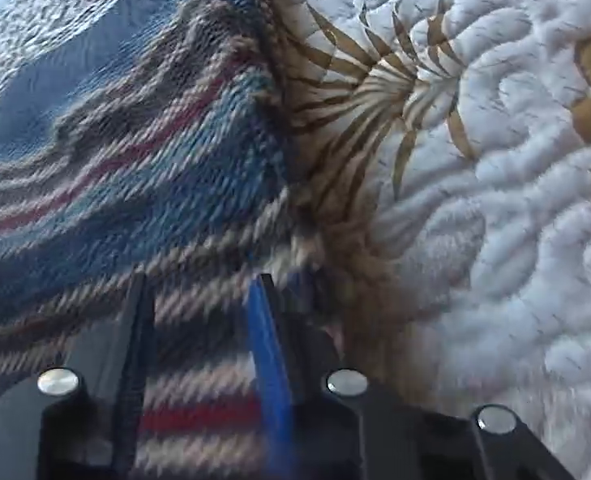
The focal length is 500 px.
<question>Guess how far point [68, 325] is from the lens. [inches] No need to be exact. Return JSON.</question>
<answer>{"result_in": 7}</answer>
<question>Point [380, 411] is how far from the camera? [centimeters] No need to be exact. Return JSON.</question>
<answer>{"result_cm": 8}</answer>
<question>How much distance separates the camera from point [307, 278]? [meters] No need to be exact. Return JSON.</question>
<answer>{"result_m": 0.14}</answer>
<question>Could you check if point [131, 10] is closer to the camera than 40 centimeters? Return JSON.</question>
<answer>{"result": true}</answer>
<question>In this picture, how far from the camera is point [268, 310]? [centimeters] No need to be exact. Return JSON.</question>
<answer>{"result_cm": 10}</answer>
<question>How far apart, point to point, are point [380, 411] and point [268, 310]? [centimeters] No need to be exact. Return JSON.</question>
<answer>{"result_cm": 3}</answer>
